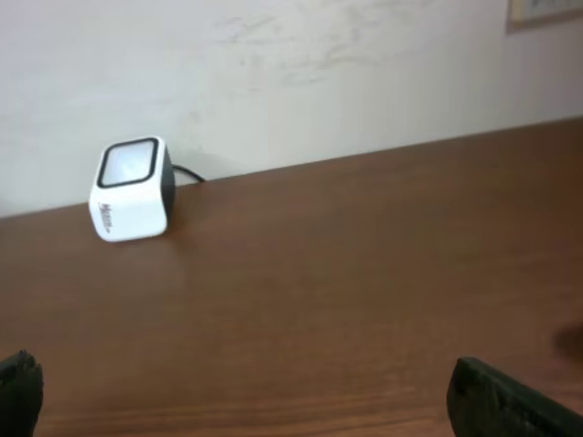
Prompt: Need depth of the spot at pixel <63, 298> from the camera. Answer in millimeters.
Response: 417 mm

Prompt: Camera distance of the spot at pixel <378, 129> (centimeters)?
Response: 61.7 cm

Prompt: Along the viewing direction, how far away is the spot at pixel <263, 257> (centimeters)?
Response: 43.6 cm

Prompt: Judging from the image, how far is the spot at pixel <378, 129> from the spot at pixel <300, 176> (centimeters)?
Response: 13.2 cm

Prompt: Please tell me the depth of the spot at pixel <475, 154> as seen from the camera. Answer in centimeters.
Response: 57.9 cm

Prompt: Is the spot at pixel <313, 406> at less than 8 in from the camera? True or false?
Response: false

